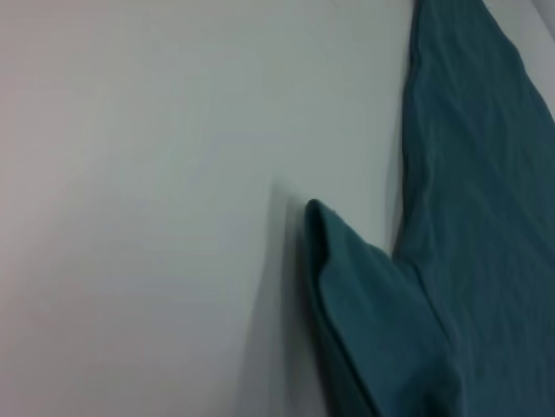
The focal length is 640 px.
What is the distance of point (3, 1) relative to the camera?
0.175 meters

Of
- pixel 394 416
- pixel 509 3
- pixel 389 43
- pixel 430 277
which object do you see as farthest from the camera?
pixel 509 3

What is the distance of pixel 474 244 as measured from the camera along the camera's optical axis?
387 mm

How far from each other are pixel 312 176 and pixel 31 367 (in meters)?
0.152

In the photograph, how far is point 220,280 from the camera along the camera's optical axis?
0.204 m

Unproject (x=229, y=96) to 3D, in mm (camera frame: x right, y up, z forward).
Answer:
(-18, 43, 244)

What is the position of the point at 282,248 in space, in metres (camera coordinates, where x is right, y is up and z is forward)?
(0.002, -0.015, 0.236)

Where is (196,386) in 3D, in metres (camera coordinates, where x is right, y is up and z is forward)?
(-0.023, -0.050, 0.180)

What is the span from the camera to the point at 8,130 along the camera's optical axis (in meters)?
0.162

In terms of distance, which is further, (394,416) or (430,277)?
(430,277)

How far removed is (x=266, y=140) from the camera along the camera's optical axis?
0.831 feet

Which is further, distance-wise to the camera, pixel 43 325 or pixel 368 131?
pixel 368 131

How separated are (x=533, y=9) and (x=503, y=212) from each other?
22.41 inches

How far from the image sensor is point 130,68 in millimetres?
206

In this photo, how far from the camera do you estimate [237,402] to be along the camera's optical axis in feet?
0.625

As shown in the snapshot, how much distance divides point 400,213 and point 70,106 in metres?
0.192

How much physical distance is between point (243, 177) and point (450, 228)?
0.567 ft

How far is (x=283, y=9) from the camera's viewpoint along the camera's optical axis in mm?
306

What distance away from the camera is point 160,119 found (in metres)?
0.208

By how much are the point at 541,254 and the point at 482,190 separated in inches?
3.82

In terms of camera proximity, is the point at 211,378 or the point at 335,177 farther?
the point at 335,177

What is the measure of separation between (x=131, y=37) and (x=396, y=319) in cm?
15.7

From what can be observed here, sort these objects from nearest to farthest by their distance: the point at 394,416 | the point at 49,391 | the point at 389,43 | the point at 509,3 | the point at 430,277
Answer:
the point at 49,391 < the point at 394,416 < the point at 430,277 < the point at 389,43 < the point at 509,3
